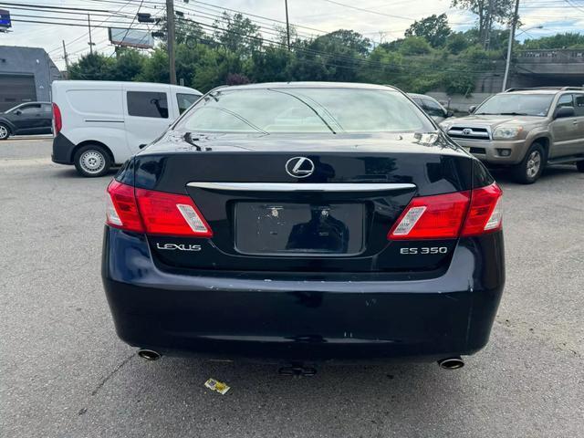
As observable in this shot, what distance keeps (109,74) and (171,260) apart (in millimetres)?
59067

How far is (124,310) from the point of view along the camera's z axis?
200 centimetres

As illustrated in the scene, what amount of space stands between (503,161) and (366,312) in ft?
23.3

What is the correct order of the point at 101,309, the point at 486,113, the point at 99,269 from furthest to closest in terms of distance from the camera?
1. the point at 486,113
2. the point at 99,269
3. the point at 101,309

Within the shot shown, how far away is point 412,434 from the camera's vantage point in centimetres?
211

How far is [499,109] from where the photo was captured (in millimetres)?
9305

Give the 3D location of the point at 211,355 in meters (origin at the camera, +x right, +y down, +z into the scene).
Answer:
(-0.35, 0.59, 2.00)

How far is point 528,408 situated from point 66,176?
932 centimetres

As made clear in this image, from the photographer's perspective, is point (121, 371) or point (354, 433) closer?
point (354, 433)

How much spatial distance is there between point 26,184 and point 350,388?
8.06 metres

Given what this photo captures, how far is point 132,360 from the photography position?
2691 mm

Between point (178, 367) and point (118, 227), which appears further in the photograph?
point (178, 367)

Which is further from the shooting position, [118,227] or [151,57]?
[151,57]

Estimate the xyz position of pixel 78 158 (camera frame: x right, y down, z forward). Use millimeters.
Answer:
(-4263, -1214, 9211)

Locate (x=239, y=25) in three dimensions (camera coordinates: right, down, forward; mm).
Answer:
(-8312, -30719, 72938)

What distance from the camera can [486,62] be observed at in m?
50.9

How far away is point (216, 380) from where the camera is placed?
8.20ft

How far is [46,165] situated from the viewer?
35.8ft

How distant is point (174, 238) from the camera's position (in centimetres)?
194

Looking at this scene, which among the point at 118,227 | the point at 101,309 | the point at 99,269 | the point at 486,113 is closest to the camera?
the point at 118,227

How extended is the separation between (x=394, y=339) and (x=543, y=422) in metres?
0.92

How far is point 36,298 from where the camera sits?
11.5ft

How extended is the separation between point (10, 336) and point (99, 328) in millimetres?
543
